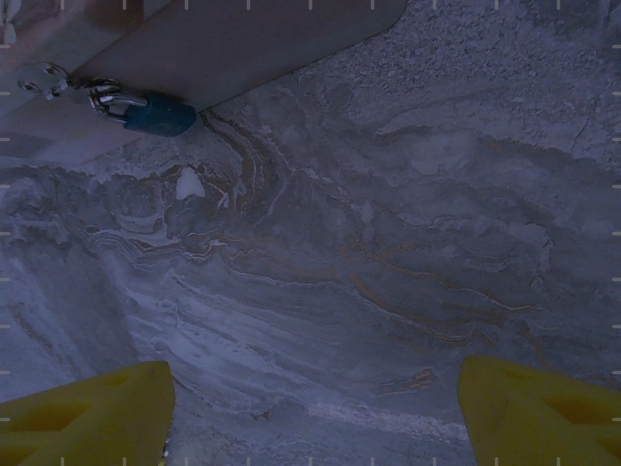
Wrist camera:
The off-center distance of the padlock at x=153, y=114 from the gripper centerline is 7.3 centimeters left.
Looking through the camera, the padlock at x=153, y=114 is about 17.0 centimeters away.
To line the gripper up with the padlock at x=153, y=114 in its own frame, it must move 4.6 centimeters up.
